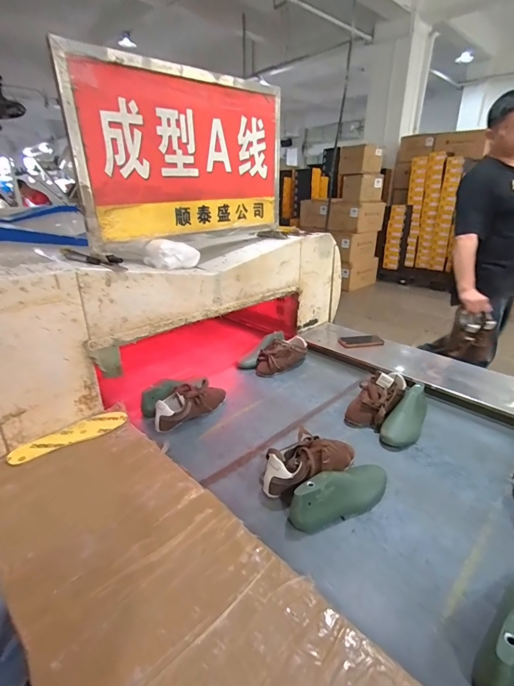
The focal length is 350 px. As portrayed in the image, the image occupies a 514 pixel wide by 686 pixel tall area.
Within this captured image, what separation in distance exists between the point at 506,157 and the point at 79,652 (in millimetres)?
2392

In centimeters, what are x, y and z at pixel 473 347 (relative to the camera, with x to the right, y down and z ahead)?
(105.1, 2.0, 170.7)

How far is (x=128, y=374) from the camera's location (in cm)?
122.7

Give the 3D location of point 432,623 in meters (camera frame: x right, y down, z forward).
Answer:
(0.267, 0.427, 0.535)

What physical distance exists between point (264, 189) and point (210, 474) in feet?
3.367

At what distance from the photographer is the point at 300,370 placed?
1.306 m

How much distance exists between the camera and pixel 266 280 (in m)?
1.313

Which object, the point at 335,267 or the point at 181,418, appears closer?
the point at 181,418

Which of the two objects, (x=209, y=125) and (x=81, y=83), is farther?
(x=209, y=125)

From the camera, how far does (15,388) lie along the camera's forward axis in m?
0.800

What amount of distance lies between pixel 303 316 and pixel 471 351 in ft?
2.890

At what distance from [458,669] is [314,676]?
21.3 cm

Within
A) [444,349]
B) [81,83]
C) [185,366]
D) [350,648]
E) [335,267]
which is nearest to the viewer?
[350,648]

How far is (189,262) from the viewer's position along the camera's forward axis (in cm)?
112.3

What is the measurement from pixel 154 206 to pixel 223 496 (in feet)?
2.715

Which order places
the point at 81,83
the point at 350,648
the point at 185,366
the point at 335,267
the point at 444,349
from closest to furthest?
the point at 350,648 → the point at 81,83 → the point at 185,366 → the point at 335,267 → the point at 444,349

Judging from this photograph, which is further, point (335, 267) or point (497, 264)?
point (497, 264)

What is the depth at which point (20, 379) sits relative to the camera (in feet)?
2.630

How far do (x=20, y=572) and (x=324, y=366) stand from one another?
105.2 centimetres

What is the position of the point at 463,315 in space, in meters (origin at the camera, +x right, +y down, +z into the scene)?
(0.995, -0.131, 1.691)

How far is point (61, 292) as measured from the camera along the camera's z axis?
0.806 metres

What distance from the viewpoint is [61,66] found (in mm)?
827

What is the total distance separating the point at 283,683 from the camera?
0.434m
